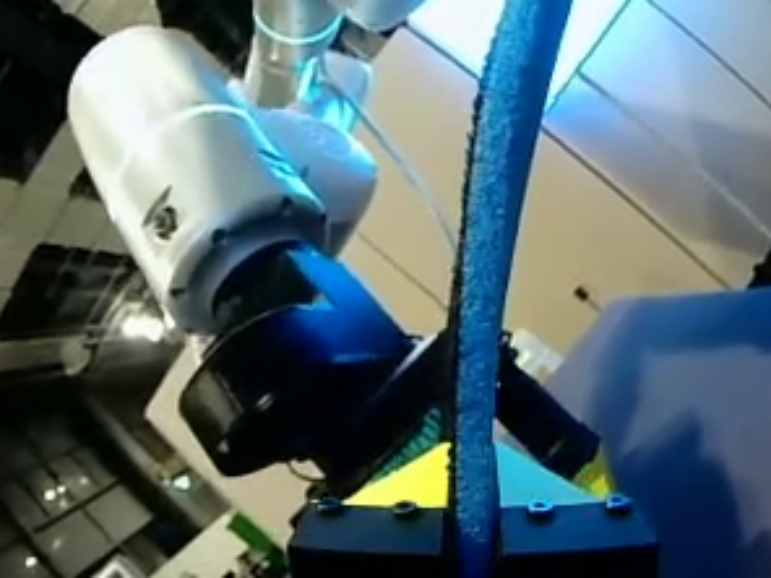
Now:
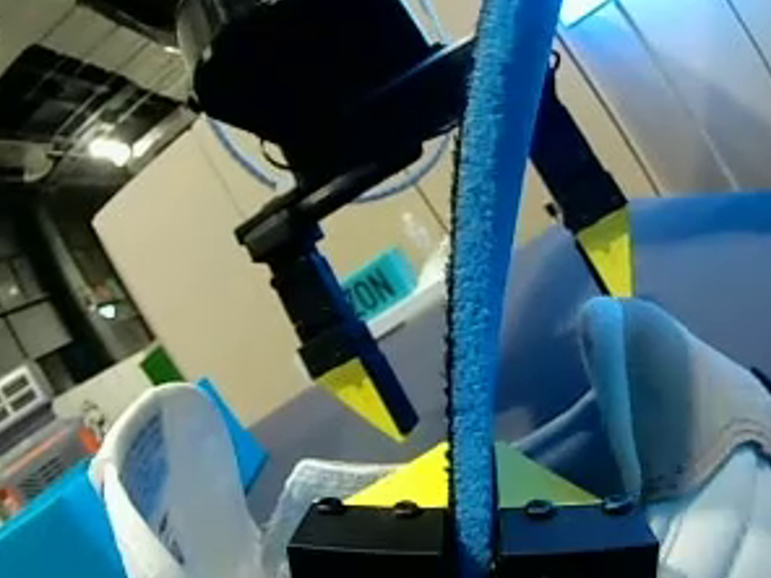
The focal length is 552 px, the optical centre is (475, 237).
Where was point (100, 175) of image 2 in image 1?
[139, 353]
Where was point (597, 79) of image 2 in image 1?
[586, 153]
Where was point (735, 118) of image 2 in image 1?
[727, 143]
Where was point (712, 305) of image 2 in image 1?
[731, 448]
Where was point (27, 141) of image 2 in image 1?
[60, 336]
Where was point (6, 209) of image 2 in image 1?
[56, 404]
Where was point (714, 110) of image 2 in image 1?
[705, 144]
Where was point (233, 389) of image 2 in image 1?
hidden
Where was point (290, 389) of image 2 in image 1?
hidden
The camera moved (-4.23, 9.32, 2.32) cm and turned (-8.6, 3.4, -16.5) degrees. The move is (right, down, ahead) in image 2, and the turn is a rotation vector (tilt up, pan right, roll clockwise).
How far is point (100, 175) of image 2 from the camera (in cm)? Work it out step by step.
In image 1: (139, 353)
Lens distortion: too large to triangulate
Depth by eye ≈ 614.8 cm
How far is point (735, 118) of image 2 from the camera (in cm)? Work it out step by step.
In image 1: (727, 143)
Lens distortion: too large to triangulate
Depth by eye ≈ 216.9 cm
